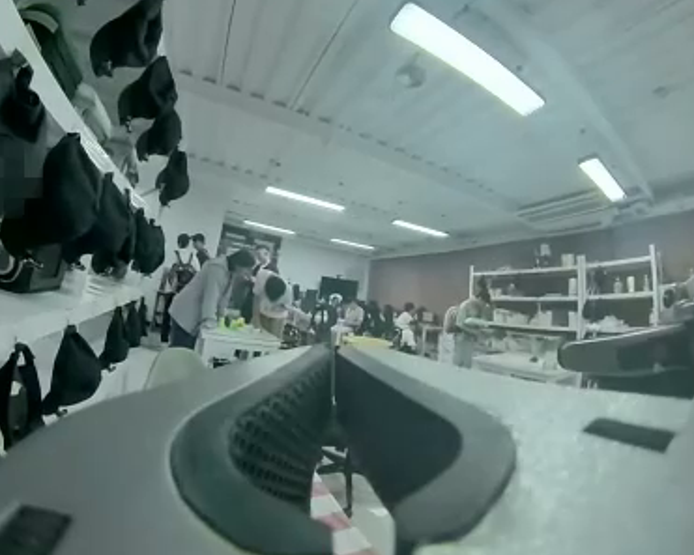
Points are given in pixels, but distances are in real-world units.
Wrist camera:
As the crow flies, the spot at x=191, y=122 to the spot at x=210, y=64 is 1.1 m.
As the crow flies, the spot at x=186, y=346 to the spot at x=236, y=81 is 2.4 m.
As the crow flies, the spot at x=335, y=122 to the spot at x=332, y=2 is 1.3 m.
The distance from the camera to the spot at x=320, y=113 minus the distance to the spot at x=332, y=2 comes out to 1.2 m.
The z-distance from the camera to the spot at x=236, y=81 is 2.0 m.
